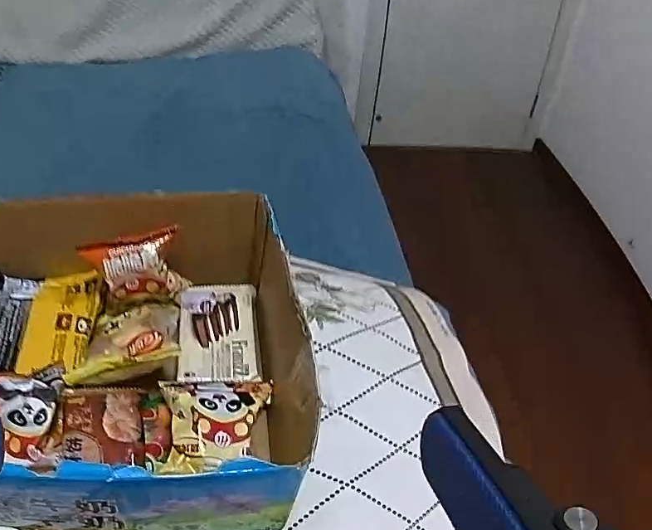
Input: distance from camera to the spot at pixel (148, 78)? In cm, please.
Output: 137.5 cm
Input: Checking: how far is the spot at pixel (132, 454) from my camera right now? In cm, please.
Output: 30.1 cm
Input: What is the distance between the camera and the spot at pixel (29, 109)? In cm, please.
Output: 121.3 cm
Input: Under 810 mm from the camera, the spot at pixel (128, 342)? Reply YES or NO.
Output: YES
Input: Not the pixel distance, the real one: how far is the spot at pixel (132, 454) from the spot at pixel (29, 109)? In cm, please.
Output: 127.3 cm
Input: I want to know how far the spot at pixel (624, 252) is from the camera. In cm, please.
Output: 177.1 cm
